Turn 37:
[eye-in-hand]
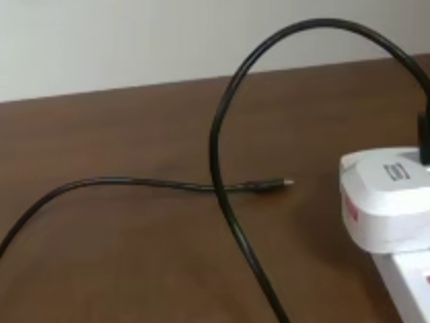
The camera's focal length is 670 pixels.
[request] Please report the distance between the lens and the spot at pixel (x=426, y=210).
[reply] In this image, the depth of the spot at pixel (x=426, y=210) is roughly 351 millimeters.
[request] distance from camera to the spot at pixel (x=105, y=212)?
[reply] The z-distance from the camera to the spot at pixel (x=105, y=212) is 446 millimeters.
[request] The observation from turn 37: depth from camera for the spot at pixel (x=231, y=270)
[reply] The depth at the spot at pixel (x=231, y=270) is 390 millimeters.
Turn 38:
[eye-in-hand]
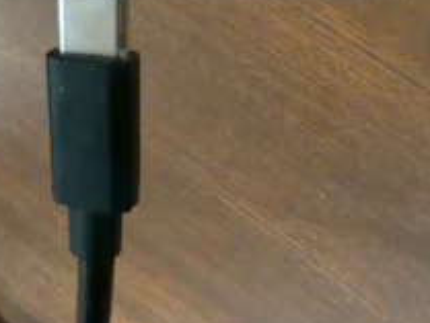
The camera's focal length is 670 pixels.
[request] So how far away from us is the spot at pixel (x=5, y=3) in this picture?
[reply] Judging by eye, the spot at pixel (x=5, y=3) is 384 millimeters from the camera.
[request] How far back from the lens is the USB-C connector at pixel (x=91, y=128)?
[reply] From the lens, the USB-C connector at pixel (x=91, y=128) is about 82 millimeters away.
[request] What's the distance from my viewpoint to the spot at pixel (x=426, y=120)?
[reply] The z-distance from the camera to the spot at pixel (x=426, y=120) is 351 millimeters.
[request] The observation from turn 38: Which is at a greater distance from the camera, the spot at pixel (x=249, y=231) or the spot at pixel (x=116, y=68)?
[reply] Of the spot at pixel (x=249, y=231) and the spot at pixel (x=116, y=68), the camera is farther from the spot at pixel (x=249, y=231).
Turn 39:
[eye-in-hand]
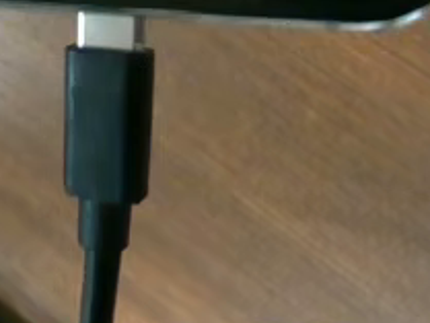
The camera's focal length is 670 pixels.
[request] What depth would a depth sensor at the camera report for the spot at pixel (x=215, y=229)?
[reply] Looking through the camera, the spot at pixel (x=215, y=229) is about 376 millimeters away.
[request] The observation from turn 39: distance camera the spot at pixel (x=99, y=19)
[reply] The range from the camera to the spot at pixel (x=99, y=19) is 79 millimeters.
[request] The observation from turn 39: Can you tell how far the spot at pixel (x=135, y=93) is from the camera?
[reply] The distance from the camera to the spot at pixel (x=135, y=93) comes out to 81 millimeters.
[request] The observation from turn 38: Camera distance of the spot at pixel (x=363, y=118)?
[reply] The depth at the spot at pixel (x=363, y=118) is 356 millimeters.
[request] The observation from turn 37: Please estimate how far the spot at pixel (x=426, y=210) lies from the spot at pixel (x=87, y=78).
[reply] Measured in 3D, the distance from the spot at pixel (x=426, y=210) to the spot at pixel (x=87, y=78) is 361 millimeters.
